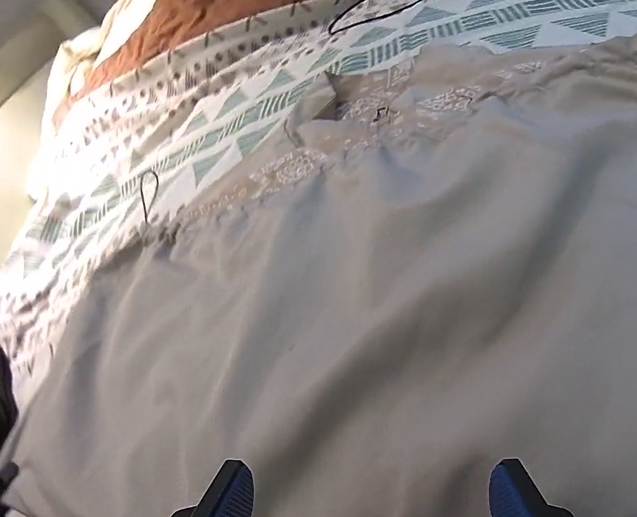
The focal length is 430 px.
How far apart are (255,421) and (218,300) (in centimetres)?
11.8

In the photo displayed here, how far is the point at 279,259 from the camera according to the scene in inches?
11.93

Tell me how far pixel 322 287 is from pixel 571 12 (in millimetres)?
405

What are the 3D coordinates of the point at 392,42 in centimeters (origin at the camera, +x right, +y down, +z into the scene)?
(8.2, -27.4, 48.5)

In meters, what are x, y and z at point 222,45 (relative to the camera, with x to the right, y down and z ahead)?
(-0.186, -0.410, 0.733)

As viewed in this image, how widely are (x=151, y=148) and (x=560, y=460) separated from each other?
31.44 inches

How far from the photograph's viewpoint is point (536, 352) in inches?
6.33

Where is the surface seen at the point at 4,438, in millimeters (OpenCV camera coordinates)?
(-423, 201, 420)

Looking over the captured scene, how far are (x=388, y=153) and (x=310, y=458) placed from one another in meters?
0.226

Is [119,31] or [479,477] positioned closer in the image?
[479,477]

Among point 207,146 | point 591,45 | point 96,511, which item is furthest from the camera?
point 207,146

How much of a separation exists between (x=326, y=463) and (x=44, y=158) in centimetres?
128.7

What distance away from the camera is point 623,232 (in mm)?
170

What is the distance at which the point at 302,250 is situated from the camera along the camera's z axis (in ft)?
0.970

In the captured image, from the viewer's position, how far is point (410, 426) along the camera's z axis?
0.169m

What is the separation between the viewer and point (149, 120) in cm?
78.3

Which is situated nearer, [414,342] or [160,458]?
[414,342]

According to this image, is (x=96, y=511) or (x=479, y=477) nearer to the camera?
(x=479, y=477)

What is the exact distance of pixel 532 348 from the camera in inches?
6.40

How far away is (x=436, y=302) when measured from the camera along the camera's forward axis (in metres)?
0.206

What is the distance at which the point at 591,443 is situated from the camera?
124 millimetres

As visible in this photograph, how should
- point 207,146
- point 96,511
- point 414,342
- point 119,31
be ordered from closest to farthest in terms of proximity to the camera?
point 414,342
point 96,511
point 207,146
point 119,31

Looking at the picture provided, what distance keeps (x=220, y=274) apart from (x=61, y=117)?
974 millimetres
